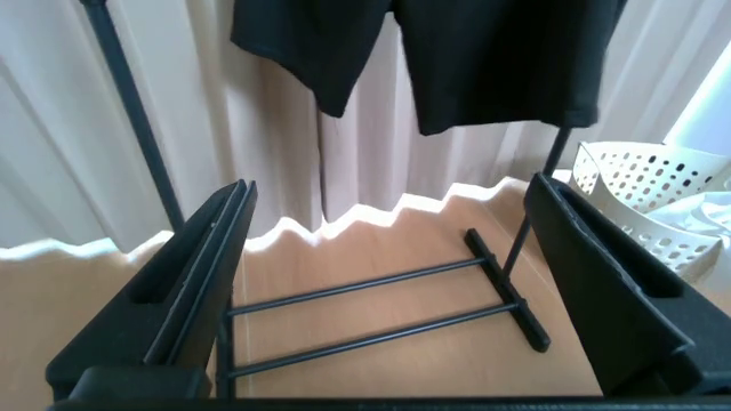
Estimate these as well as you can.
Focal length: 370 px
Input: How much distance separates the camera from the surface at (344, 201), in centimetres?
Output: That's 126.7 centimetres.
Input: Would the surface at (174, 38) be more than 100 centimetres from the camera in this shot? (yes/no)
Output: no
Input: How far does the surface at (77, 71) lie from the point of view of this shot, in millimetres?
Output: Roughly 805 millimetres from the viewpoint.
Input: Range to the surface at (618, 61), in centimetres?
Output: Around 118.5 centimetres.
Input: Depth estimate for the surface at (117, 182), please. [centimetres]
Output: Close to 99.8 centimetres.
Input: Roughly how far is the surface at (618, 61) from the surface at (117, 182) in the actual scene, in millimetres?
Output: Straight line: 1547 millimetres.
